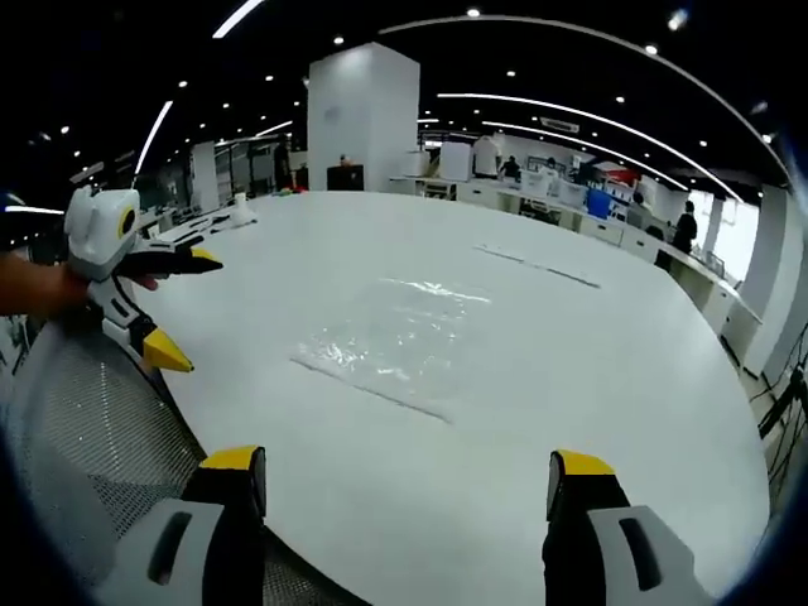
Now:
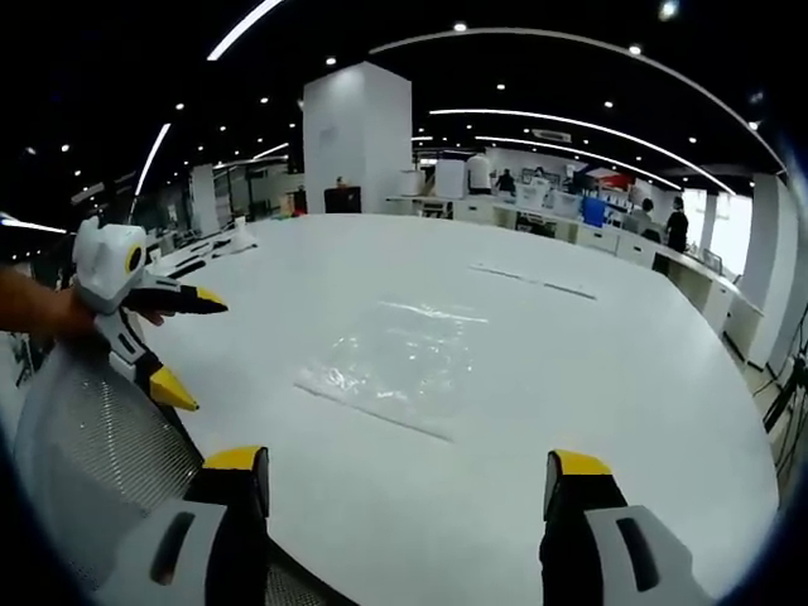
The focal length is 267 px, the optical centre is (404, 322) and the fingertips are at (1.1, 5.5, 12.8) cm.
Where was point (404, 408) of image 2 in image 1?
[402, 387]
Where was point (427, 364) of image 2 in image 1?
[427, 342]
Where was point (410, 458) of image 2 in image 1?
[408, 440]
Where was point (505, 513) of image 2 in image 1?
[505, 502]
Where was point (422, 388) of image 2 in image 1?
[421, 367]
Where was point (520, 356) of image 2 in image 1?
[522, 339]
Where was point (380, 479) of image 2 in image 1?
[377, 460]
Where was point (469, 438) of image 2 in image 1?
[467, 420]
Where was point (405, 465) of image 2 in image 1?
[403, 446]
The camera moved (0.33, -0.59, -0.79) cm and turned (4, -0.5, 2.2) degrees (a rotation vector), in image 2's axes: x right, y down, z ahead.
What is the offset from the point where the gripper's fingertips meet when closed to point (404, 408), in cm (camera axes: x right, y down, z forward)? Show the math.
Match in image 1: (402, 387)
Lens distortion: small
Corrected for the turn = (402, 387) rotated by (-4, 0.5, -2.2) degrees = (407, 407)
Disparity in x = 407 - 404 = 3 px, too small to triangulate
Depth by eye ≈ 23.7 cm
Right of the camera ≈ 0.0 cm
Down from the camera ≈ 7.9 cm
From the fingertips = (right, down, depth) - fingertips = (0.0, 7.9, 23.7) - (1.1, 5.5, 12.8) = (-1.1, 2.4, 10.9) cm
Would closing now pinch that exact spot? no
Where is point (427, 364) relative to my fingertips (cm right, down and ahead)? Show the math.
Match in image 1: (427, 342)
Lens distortion: small
Corrected for the turn = (427, 342) rotated by (-4, 0.5, -2.2) degrees = (431, 360)
Disparity in x = 431 - 427 = 4 px, too small to triangulate
Depth by eye ≈ 29.3 cm
Right of the camera = (x - centre x) * depth / focal length = (427 - 404) * 29.3 / 267 = 2.5 cm
Down from the camera = (y - centre y) * depth / focal length = (364 - 322) * 29.3 / 267 = 4.6 cm
From the fingertips = (right, down, depth) - fingertips = (2.5, 4.6, 29.3) - (1.1, 5.5, 12.8) = (1.4, -0.9, 16.5) cm
Would closing now pinch that exact spot? no
